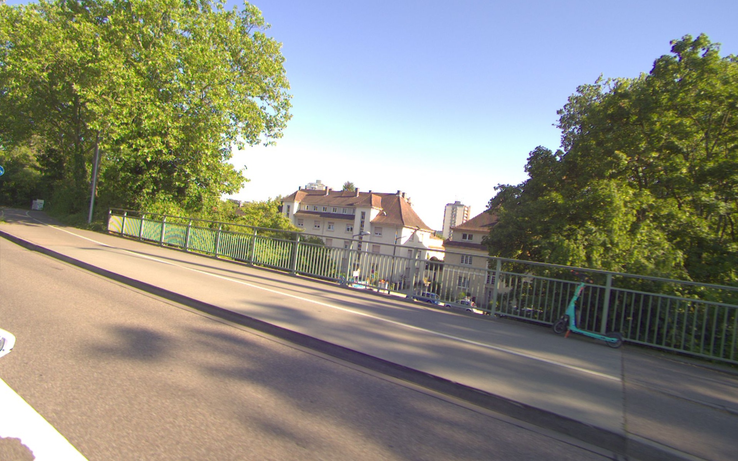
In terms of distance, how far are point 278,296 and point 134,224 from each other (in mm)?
14337

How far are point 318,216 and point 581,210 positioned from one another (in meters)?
60.1

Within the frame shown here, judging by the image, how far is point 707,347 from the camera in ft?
22.5

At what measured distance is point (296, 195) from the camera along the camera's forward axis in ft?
242

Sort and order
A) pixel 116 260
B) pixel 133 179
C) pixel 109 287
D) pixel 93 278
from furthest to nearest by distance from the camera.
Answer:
pixel 133 179 > pixel 116 260 > pixel 93 278 > pixel 109 287

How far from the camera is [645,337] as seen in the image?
6.99 metres

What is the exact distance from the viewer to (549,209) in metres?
11.8

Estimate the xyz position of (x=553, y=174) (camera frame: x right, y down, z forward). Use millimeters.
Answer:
(8196, -2842, 17016)

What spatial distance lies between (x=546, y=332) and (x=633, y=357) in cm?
154

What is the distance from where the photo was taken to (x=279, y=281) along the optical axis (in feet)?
34.1

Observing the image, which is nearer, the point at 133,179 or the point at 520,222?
the point at 520,222

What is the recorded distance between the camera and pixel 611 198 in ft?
33.5

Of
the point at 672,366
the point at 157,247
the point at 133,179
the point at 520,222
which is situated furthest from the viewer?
the point at 133,179

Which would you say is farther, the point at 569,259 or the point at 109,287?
the point at 569,259

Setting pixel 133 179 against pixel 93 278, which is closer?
pixel 93 278

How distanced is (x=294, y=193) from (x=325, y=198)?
6428mm

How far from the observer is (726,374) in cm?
610

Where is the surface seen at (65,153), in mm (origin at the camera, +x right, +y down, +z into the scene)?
(-29980, -8281, 37308)

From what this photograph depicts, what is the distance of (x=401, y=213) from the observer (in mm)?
62699

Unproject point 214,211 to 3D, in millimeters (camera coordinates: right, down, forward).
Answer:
(-9668, -1715, 23427)

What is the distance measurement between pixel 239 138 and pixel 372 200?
1771 inches

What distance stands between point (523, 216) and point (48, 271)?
1489 cm

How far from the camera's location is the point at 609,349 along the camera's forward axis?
670 centimetres
